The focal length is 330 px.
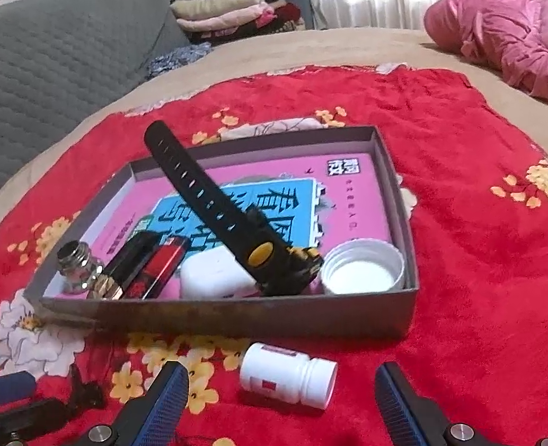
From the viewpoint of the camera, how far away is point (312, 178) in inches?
12.22

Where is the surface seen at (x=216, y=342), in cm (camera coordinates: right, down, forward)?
(-3.6, 7.3, 19.0)

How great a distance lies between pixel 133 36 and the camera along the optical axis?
3.943 ft

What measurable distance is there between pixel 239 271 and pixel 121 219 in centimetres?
19.9

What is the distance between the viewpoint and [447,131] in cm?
36.1

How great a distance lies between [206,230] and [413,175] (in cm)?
19.9

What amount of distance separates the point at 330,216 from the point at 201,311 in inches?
5.12

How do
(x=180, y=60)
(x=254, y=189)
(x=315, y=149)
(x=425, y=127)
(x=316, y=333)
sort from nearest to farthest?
(x=316, y=333)
(x=254, y=189)
(x=315, y=149)
(x=425, y=127)
(x=180, y=60)

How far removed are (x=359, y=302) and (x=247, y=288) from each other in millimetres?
71

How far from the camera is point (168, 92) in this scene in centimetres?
81.3

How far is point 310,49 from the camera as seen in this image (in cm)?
99.1

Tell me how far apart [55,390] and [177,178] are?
18.0 cm

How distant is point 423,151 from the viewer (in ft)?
1.079

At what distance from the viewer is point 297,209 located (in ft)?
0.897

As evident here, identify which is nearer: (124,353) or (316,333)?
(316,333)

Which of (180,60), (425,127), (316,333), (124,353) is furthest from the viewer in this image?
(180,60)

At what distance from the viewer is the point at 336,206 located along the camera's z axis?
0.876 feet

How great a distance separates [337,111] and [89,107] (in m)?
0.928

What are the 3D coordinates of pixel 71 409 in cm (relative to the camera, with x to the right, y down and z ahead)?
(-13.8, 11.6, 16.1)

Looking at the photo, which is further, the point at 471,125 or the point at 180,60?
the point at 180,60

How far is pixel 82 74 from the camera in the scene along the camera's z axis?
930 mm

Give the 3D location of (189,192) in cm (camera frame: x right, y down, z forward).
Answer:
(-4.2, -1.6, 16.1)

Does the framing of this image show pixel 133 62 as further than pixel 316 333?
Yes
